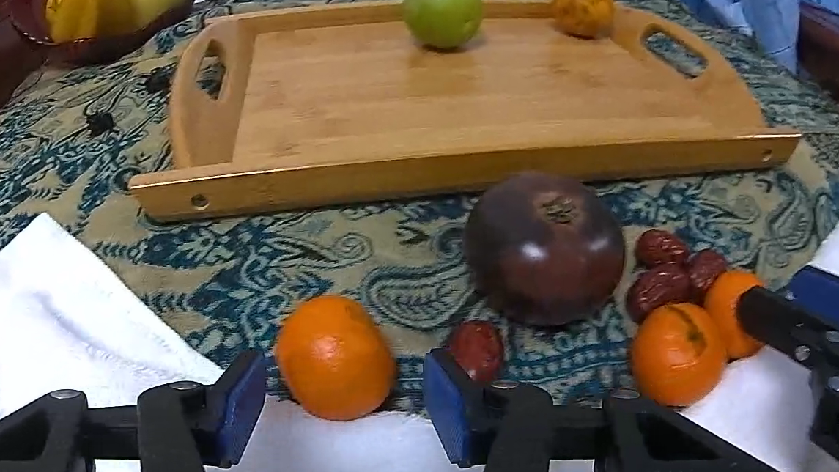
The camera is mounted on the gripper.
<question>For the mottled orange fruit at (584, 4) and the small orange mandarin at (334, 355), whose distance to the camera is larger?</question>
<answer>mottled orange fruit</answer>
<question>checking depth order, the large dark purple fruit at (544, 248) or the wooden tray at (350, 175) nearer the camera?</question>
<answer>large dark purple fruit</answer>
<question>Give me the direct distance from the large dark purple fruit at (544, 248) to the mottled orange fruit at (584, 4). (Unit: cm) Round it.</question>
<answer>30</answer>
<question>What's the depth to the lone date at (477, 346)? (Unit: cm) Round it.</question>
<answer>19</answer>
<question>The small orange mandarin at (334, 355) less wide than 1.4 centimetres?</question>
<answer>No.</answer>
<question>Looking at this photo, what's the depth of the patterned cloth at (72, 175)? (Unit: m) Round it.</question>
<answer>0.31</answer>
